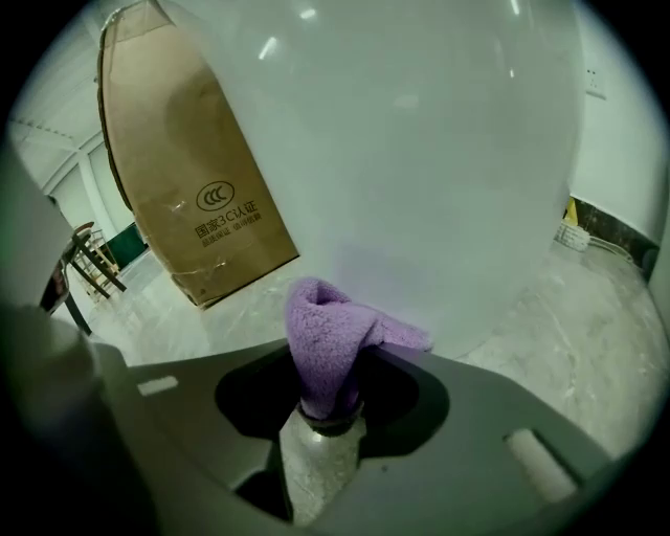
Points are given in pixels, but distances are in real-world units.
Prompt: The point at (284,282) and the point at (214,169): distance?
Response: approximately 0.221 m

Prompt: how far apart the point at (248,264) and the point at (250,162)
Response: approximately 0.179 m

Prompt: What's the distance from my viewpoint to the point at (214,169)?
Response: approximately 0.187 m

Prompt: Which of these is closer to the viewer: the point at (248,264) or the point at (203,254)?
Response: the point at (203,254)

Prompt: what is distance of the point at (250,162) to the camera
Response: approximately 0.216 m

Prompt: Looking at this photo, what's the depth of the point at (195,337)?
Response: approximately 0.202 m

Prompt: How far is the point at (225,235) from me, looking through this camera?
Response: approximately 0.235 m

Prompt: What is the Euclidean distance between the point at (225,235) and the point at (195,337)?
Response: approximately 0.185 m

